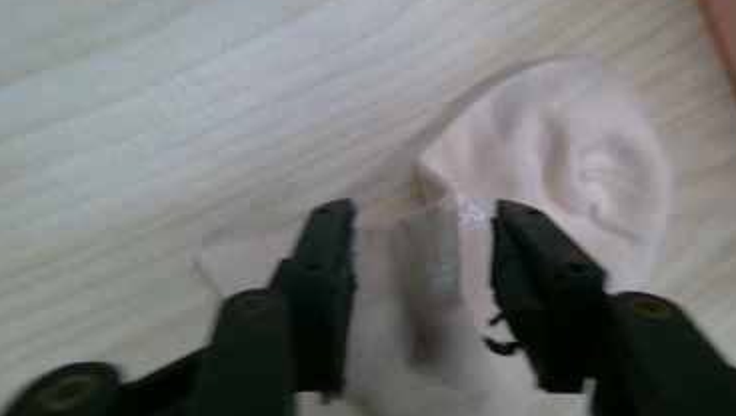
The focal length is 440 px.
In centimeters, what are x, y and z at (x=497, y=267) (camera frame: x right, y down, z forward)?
(2.8, 1.3, 9.3)

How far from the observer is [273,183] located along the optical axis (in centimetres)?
13.1

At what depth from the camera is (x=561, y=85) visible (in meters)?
0.133

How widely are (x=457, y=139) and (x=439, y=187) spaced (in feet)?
0.064

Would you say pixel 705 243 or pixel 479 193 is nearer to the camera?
pixel 479 193

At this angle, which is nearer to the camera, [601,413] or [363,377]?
[601,413]

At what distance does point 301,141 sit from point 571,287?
88 millimetres

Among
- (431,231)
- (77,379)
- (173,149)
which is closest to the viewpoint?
(77,379)

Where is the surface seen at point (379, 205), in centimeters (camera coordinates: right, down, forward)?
(0.4, -0.1, 13.4)

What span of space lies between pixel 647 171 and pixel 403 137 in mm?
81

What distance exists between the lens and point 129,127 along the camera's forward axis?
0.416 feet

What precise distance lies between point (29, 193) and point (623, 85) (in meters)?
0.182

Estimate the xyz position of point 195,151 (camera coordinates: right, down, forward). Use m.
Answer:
(-0.050, -0.017, 0.129)

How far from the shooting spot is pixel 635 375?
0.056 metres

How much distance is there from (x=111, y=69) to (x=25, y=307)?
0.232 feet

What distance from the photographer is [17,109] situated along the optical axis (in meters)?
0.124

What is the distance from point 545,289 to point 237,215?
3.52 inches

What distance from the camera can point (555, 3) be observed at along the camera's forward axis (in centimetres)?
14.0

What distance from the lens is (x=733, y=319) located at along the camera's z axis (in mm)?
147

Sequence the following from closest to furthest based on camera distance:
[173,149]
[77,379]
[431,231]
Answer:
[77,379], [431,231], [173,149]

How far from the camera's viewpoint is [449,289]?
0.107 m

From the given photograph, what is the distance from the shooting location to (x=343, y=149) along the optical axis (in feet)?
0.436
